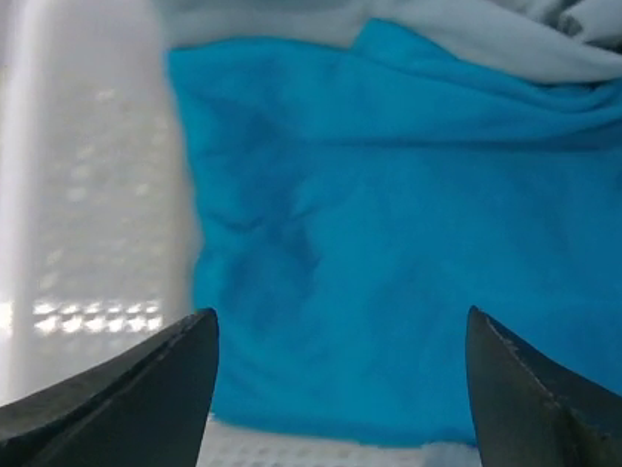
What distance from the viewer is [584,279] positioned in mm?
273

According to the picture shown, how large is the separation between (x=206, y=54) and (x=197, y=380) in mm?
184

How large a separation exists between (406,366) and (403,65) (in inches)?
5.67

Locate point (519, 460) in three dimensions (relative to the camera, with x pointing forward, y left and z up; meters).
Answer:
(0.092, -0.034, -0.037)

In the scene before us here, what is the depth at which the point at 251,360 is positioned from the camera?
0.299 meters

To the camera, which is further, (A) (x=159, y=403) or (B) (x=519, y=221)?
(B) (x=519, y=221)

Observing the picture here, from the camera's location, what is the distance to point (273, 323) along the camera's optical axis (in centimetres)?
29.8

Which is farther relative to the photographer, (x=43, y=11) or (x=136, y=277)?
(x=136, y=277)

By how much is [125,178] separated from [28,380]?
0.351ft

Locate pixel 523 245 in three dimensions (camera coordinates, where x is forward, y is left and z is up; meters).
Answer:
(0.283, -0.106, -0.006)

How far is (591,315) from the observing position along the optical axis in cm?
27.1

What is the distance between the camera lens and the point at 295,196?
0.307 metres

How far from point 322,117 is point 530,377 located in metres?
0.215

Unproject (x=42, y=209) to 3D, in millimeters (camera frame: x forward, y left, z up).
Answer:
(261, 116, 10)

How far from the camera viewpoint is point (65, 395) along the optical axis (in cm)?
9.4

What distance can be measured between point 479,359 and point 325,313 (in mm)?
175

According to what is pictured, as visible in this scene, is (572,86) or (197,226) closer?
(572,86)

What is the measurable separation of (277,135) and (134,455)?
224mm

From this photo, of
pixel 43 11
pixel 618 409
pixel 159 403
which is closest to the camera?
pixel 618 409

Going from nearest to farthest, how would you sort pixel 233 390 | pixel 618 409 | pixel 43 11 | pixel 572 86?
pixel 618 409, pixel 572 86, pixel 43 11, pixel 233 390

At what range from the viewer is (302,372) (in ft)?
0.973

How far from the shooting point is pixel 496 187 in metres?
0.290

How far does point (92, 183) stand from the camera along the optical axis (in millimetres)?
286
